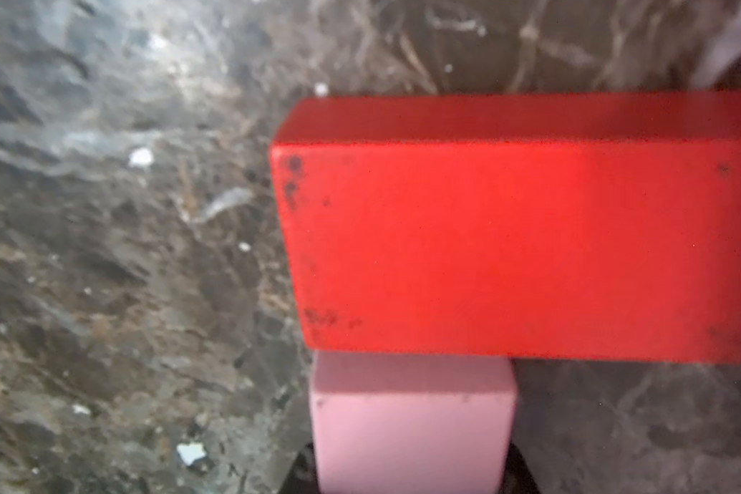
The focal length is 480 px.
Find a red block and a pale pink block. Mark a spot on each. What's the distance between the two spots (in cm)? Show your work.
Red block: at (610, 227), depth ≈ 5.4 cm
Pale pink block: at (409, 415), depth ≈ 6.9 cm
Offset in the image plane ≈ 3.4 cm
Depth offset = 6.9 − 5.4 = 1.5 cm
Total distance = √(offset in the image plane² + depth offset²) = √(3.4² + 1.5²) = 3.7 cm
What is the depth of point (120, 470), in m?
0.111
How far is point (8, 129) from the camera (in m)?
0.072
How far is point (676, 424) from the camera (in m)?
0.089
